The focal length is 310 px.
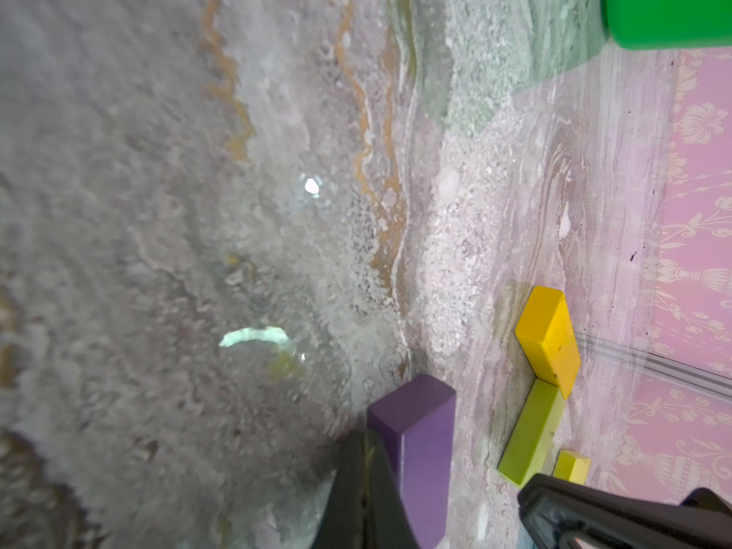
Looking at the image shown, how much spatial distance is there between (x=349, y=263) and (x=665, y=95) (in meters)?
0.43

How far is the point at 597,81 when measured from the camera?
0.18 meters

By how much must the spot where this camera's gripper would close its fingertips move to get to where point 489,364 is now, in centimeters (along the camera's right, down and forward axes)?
(6.2, -0.7, 5.8)

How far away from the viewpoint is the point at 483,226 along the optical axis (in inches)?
4.93

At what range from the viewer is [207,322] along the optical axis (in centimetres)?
6.1

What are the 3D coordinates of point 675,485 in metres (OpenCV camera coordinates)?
(0.633, 0.404, 0.639)

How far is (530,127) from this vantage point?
5.36 inches

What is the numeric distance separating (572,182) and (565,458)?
24.7 cm

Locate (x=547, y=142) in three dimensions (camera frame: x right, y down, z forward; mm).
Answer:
(89, -61, 150)

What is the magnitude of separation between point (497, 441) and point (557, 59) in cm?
19.0

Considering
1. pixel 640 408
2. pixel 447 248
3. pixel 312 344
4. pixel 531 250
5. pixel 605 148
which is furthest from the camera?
pixel 640 408

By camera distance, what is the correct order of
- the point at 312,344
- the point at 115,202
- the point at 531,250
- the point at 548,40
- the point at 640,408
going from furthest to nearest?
the point at 640,408 > the point at 531,250 > the point at 548,40 > the point at 312,344 > the point at 115,202

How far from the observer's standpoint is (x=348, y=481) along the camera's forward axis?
0.241 ft

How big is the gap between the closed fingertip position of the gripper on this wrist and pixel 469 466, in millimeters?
95

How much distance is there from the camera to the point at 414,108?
0.09 metres

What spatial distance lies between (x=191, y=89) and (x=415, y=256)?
7.1 cm

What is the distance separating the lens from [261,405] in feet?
0.24

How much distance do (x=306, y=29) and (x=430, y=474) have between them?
4.75 inches

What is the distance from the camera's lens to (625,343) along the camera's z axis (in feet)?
1.48

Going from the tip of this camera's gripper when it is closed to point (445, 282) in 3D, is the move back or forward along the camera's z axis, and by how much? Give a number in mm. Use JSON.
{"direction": "forward", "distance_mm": 19}

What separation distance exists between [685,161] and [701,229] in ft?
0.40

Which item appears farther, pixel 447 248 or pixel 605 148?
pixel 605 148

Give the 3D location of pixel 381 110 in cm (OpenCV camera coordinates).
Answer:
(0.4, -4.0, 8.0)

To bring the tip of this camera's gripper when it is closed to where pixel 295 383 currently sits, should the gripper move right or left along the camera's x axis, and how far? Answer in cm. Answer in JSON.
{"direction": "left", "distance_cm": 1.7}

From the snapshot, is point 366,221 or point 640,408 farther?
point 640,408

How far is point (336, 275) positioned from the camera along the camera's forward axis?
0.08 metres
